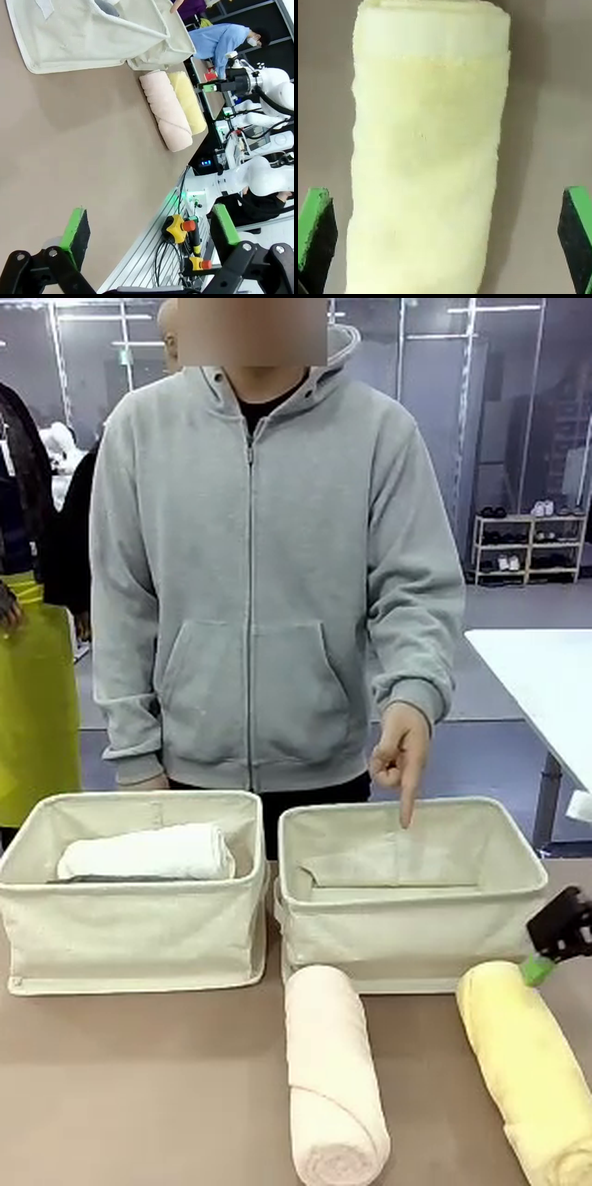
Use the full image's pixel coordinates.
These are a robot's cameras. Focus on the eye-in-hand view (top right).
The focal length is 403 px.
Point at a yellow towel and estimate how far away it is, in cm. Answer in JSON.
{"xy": [426, 166], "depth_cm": 18.2}
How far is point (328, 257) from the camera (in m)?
0.115
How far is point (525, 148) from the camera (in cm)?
22.9
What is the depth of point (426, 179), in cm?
18.3
